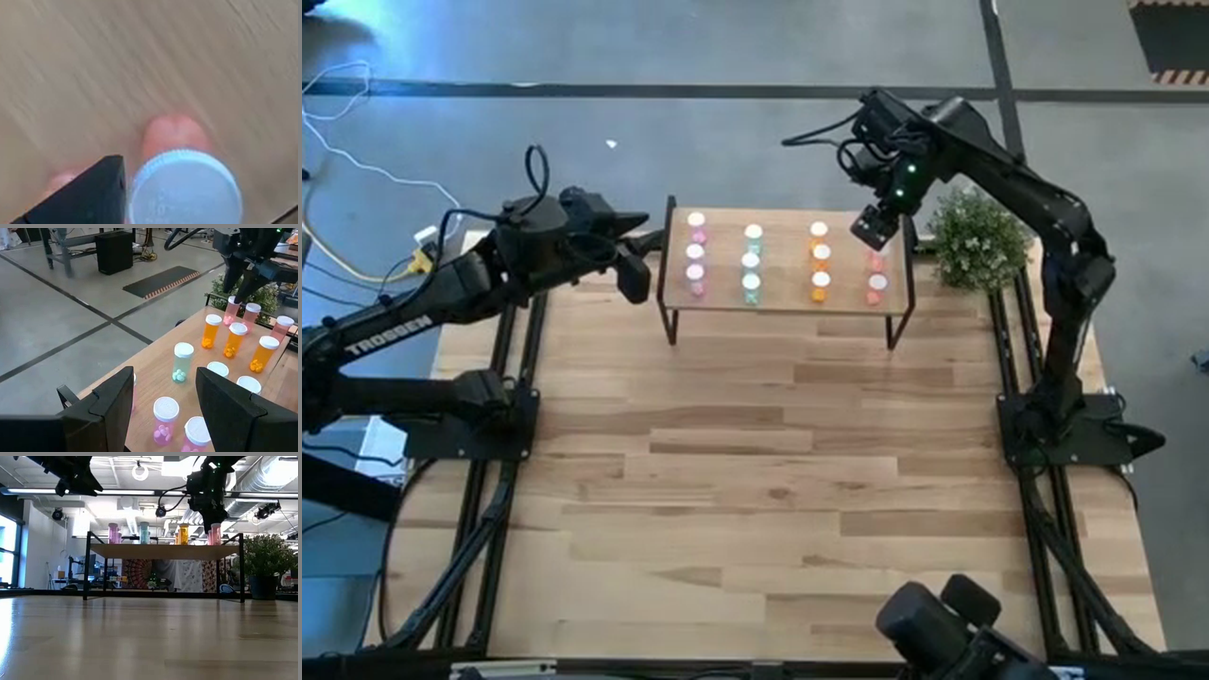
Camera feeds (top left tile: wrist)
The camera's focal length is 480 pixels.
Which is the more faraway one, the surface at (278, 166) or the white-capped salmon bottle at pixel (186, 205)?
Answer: the surface at (278, 166)
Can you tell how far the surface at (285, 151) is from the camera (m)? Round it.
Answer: ~0.17 metres
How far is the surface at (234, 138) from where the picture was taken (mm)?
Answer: ~173 millimetres
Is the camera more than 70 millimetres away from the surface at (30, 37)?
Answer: yes
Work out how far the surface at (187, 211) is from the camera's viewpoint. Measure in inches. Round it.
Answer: ~6 inches
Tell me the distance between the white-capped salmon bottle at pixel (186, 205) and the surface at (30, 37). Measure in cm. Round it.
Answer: ~8 centimetres
